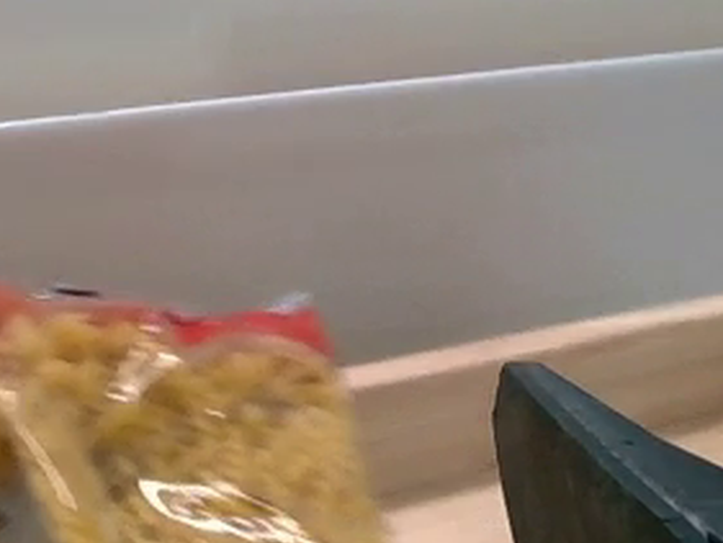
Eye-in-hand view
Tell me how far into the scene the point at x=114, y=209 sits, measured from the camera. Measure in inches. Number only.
16.4

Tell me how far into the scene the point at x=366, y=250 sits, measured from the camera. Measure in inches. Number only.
19.0

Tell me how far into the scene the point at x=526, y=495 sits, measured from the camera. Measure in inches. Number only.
5.4

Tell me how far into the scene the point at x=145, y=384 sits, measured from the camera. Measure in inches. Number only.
10.9

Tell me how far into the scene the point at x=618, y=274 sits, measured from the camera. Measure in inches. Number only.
22.1

